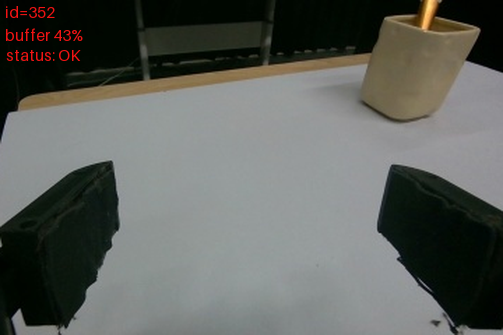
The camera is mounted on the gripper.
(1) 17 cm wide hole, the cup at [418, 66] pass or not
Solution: Yes
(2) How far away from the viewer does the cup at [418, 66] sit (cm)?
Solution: 34.0 cm
